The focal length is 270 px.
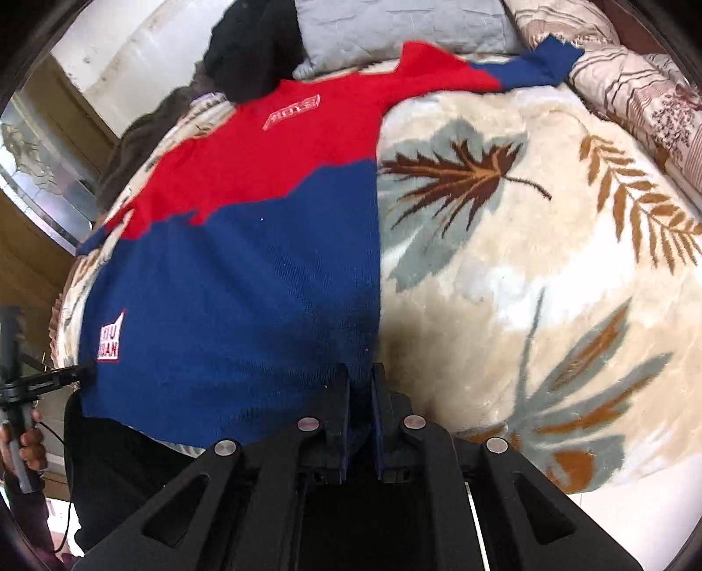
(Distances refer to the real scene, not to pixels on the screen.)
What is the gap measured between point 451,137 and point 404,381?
6.71 inches

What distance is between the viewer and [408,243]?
0.143 metres

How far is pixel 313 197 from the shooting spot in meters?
0.177

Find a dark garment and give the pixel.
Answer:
(249,48)

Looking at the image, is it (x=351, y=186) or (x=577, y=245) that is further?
(x=351, y=186)

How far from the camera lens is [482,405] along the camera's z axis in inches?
4.50

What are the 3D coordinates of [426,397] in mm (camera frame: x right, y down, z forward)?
(35, 48, 124)

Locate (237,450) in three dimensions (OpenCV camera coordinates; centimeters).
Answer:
(-3.3, 4.2, 6.2)

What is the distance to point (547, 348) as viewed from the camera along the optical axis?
9.9 centimetres

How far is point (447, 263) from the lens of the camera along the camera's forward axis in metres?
0.132

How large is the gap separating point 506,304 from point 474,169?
9.5 cm

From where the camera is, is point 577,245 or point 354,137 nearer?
point 577,245

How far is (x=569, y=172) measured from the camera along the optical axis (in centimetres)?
12.3

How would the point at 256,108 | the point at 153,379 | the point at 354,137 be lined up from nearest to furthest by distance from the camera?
1. the point at 153,379
2. the point at 354,137
3. the point at 256,108

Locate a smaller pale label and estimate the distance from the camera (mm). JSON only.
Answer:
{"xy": [291, 113], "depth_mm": 302}

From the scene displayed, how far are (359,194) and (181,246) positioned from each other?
16.8cm

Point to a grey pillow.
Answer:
(395, 26)

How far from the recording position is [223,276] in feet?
0.553

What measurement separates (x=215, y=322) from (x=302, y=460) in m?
0.120

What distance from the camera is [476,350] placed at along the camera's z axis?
0.118 m
